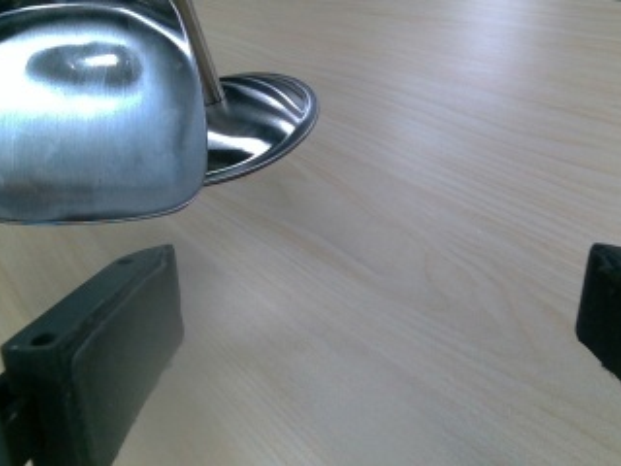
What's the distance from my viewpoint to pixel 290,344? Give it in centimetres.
Approximately 17.5 centimetres.
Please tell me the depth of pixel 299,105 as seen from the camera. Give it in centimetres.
Approximately 30.3 centimetres.
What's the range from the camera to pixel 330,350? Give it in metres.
Approximately 0.170 metres.
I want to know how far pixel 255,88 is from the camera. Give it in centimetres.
Approximately 32.6 centimetres.
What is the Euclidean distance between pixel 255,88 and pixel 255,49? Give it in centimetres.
Approximately 10.4 centimetres.
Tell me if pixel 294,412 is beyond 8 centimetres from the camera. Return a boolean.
True
